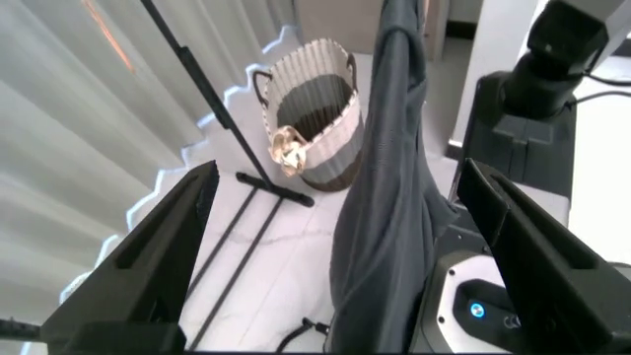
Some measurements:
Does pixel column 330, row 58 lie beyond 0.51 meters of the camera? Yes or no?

yes

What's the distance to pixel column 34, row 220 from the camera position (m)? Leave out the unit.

1.16

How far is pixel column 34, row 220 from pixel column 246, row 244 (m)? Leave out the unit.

0.77

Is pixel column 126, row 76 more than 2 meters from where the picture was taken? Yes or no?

no

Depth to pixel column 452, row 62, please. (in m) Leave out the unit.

1.60

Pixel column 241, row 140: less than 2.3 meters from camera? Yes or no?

yes

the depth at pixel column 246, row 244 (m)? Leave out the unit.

1.31

